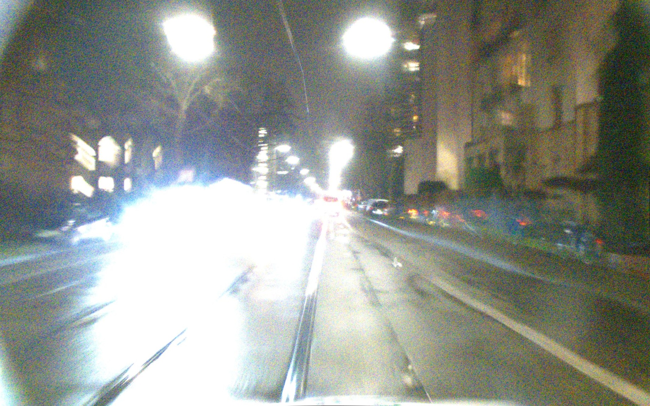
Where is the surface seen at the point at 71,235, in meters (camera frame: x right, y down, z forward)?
(-8.95, 1.17, 18.89)

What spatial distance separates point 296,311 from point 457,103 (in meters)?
49.1

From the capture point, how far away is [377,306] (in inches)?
308

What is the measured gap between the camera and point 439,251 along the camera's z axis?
16.2m

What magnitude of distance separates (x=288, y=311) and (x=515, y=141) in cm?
2787

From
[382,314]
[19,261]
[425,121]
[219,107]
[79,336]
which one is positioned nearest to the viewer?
[79,336]

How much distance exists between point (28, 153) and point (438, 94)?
138 ft

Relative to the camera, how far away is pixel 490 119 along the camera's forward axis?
41082mm

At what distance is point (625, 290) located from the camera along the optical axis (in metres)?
9.28

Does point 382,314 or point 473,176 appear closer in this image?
point 382,314

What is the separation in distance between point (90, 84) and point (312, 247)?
1256cm

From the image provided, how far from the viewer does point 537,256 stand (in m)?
14.1

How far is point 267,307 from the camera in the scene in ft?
24.6

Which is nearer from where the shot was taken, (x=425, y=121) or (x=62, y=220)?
(x=62, y=220)

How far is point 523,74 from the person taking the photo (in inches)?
1303

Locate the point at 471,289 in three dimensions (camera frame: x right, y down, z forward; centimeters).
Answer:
(244, 148, 943)

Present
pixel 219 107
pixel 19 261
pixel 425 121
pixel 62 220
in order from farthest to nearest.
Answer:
pixel 425 121 → pixel 219 107 → pixel 62 220 → pixel 19 261

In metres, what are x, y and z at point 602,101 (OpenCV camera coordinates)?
(6.70, -2.31, 13.48)

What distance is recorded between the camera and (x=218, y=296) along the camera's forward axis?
8.43 meters

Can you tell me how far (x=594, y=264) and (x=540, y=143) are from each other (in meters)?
21.2

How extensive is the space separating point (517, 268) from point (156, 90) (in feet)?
78.1

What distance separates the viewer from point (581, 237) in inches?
520

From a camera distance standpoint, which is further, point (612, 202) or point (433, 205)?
point (433, 205)
